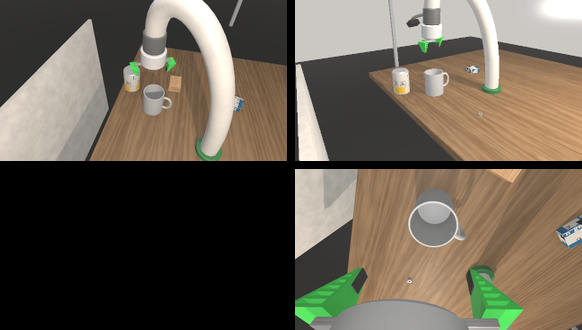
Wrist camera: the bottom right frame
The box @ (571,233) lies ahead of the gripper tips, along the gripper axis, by 18.5cm.
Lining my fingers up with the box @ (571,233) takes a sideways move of 34.7cm right.
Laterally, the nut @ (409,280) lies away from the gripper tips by 8.0cm left.
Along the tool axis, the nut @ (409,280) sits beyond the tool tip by 19.5cm.
